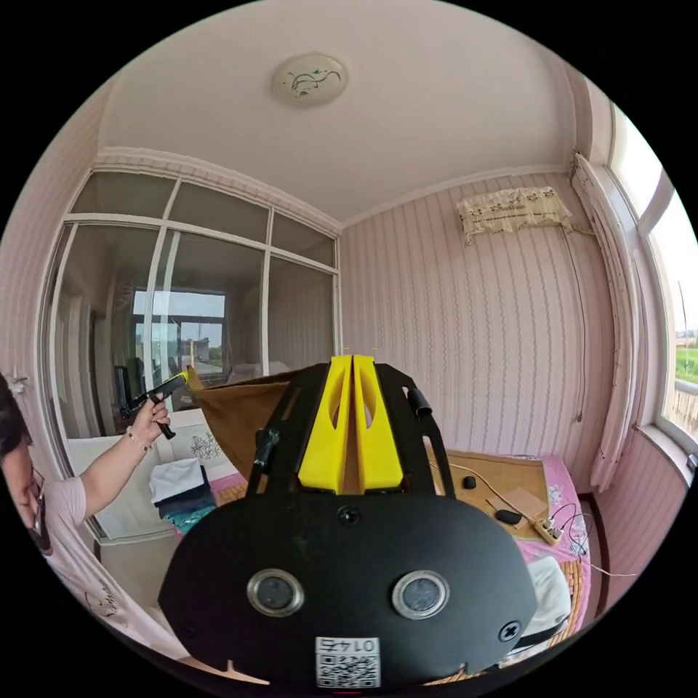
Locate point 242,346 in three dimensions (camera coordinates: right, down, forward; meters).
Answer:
(-0.956, -0.100, 1.692)

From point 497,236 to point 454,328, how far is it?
90.4 cm

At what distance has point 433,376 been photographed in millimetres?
1711

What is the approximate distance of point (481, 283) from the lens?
4.676ft

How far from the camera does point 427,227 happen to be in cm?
169.8

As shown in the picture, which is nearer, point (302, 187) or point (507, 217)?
point (507, 217)

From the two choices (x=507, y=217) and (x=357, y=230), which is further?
(x=357, y=230)

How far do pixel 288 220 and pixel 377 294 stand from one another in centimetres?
133.3

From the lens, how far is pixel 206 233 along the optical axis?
4.329 ft

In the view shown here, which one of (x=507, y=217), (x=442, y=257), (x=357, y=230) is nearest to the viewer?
(x=507, y=217)

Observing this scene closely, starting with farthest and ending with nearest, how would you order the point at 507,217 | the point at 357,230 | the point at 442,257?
the point at 357,230 → the point at 442,257 → the point at 507,217

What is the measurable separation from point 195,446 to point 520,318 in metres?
2.516

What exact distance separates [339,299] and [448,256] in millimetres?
1314

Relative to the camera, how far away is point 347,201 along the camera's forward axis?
199.1cm

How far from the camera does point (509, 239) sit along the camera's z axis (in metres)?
1.205

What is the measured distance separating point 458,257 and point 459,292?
327mm

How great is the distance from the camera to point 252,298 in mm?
1751

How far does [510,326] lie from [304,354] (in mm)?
2000

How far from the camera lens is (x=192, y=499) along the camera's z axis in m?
0.710

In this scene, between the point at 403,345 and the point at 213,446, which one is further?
the point at 403,345

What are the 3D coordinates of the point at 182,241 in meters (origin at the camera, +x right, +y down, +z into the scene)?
(-1.395, -0.976, 1.210)

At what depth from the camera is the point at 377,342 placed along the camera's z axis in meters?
2.074

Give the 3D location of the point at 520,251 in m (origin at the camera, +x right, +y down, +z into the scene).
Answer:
(1.374, -0.854, 1.165)
